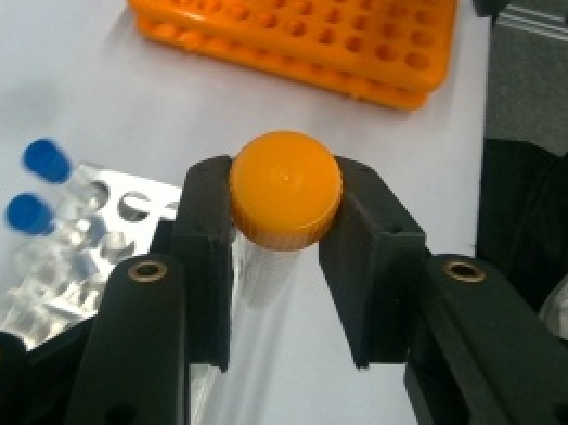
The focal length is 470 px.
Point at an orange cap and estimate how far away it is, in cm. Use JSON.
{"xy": [287, 181], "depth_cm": 9.3}
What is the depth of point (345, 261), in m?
0.09
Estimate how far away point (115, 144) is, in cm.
35.0
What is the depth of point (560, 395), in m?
0.05
